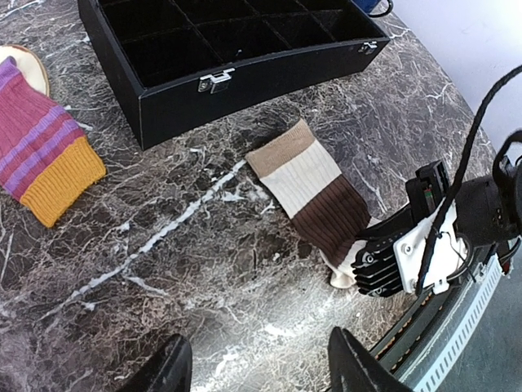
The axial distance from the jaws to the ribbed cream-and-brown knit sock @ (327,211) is 177 mm.
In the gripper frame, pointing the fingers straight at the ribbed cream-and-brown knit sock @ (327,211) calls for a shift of 69 mm to the right and 37 mm down.
